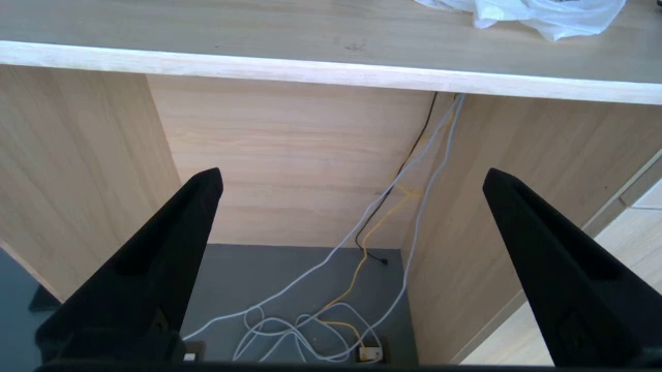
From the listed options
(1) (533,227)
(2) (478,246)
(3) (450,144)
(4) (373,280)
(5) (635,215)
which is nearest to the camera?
(1) (533,227)

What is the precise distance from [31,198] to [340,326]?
2.869 feet

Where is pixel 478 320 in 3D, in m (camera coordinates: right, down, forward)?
(0.312, 0.269, 0.737)

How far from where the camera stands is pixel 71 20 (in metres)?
0.295

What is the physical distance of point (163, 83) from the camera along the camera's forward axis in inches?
32.75

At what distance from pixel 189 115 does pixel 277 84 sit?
0.250 metres

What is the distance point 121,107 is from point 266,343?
0.772 metres

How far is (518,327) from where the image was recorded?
2.149ft

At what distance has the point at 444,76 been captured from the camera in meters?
0.266

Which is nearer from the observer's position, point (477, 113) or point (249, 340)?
point (477, 113)

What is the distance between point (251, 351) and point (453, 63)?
1035mm

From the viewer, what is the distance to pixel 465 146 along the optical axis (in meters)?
0.812

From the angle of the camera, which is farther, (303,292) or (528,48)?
(303,292)

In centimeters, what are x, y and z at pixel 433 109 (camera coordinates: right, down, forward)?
(25.7, -21.3, 87.0)

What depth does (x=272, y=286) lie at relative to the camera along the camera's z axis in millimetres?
1190

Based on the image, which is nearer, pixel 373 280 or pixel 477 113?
pixel 477 113

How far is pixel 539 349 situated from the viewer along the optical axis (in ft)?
2.407

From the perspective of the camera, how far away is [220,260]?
1.239 m

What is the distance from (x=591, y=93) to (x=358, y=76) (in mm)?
187

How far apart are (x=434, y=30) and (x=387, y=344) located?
993 millimetres

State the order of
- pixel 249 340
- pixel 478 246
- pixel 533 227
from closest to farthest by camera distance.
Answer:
pixel 533 227 < pixel 478 246 < pixel 249 340

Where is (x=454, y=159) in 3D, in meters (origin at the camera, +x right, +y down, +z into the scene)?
(0.308, -0.086, 0.867)

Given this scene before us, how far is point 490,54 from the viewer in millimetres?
301
